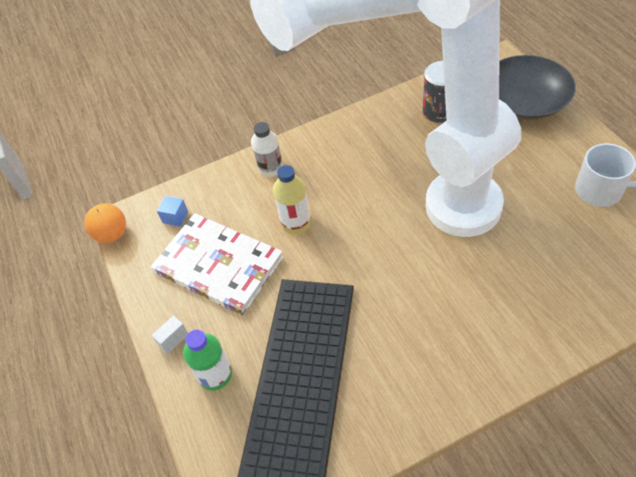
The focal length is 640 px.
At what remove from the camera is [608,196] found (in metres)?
1.164

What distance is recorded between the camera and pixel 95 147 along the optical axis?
260.5cm

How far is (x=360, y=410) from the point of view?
1.004 meters

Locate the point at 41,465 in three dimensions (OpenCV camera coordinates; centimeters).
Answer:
(-80.0, 65.8, 185.2)

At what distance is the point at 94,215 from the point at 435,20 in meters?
0.713

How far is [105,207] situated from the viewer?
47.68 inches

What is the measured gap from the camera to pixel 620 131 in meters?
2.387

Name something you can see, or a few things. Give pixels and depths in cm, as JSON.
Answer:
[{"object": "bowl", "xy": [534, 86], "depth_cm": 138.3}, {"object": "bottle", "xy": [266, 150], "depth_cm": 124.7}]

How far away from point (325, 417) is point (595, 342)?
45.2 cm

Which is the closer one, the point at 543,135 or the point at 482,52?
the point at 482,52

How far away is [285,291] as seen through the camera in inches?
44.46

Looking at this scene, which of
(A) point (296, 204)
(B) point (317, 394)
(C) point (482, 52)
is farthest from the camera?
(A) point (296, 204)

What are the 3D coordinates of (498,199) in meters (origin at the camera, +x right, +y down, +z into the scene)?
(0.333, -0.072, 1.177)

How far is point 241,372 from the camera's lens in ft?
3.483

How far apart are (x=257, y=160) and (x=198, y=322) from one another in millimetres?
352

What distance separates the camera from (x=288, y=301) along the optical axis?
1113mm

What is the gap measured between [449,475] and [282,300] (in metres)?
0.912

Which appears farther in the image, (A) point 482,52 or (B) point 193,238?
(B) point 193,238
